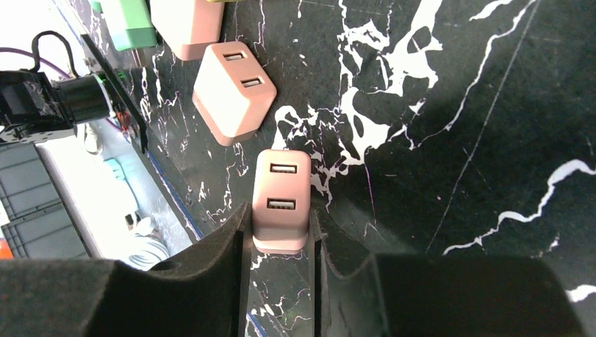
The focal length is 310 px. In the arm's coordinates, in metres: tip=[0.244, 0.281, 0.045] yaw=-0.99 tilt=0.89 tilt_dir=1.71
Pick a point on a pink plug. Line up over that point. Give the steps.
Pink plug: pixel (282, 179)
Where the gripper would land: (325, 184)
Offset right in the image ~ 0.001 m
Offset up in the image ~ 0.016 m
Image right, in the arm's axes = (cos(yaw), sin(yaw)) = (cos(-0.99), sin(-0.99)) = (0.549, -0.836)
Image up, in the arm's axes = (-sin(yaw), cos(yaw)) = (0.836, 0.549)
Move = offset right * image right + offset up * image up = 0.001 * (0.549, -0.836) + 0.016 * (0.836, 0.549) = (0.014, 0.008) m
Target = tip + move = (0.244, 0.281) + (0.014, 0.008) = (0.258, 0.289) m
Distance to move = sqrt(0.014**2 + 0.008**2) = 0.016 m
Lined up before the move (within 0.02 m)? 0.016 < 0.02, so yes
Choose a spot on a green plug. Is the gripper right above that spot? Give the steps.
Green plug: pixel (131, 28)
Where the gripper would land: (325, 184)
Offset right in the image ~ -0.192 m
Offset up in the image ~ 0.066 m
Image right, in the arm's axes = (cos(yaw), sin(yaw)) = (cos(-0.99), sin(-0.99)) = (0.549, -0.836)
Image up, in the arm's axes = (-sin(yaw), cos(yaw)) = (0.836, 0.549)
Move = offset right * image right + offset up * image up = -0.192 * (0.549, -0.836) + 0.066 * (0.836, 0.549) = (-0.050, 0.197) m
Target = tip + move = (0.244, 0.281) + (-0.050, 0.197) = (0.194, 0.478) m
Distance to move = sqrt((-0.050)**2 + 0.197**2) = 0.203 m
Lined up (within 0.02 m)? 0.203 >= 0.02, so no
